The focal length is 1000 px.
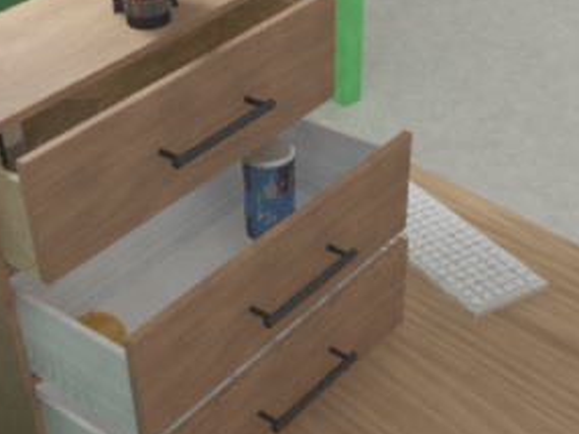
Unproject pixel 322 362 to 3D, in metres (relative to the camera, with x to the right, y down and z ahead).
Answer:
(0.040, 0.179, 1.236)

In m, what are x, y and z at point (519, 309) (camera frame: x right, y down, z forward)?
(0.318, 0.130, 1.429)

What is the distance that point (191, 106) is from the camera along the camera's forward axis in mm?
1055

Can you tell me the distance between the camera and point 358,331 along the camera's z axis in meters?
1.289

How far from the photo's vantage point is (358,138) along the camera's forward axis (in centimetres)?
127.2

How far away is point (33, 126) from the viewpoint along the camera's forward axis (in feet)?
3.796

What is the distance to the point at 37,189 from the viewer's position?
91.3 cm

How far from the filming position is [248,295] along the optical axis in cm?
105.5

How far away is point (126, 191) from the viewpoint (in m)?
1.015

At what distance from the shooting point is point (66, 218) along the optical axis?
0.956 m
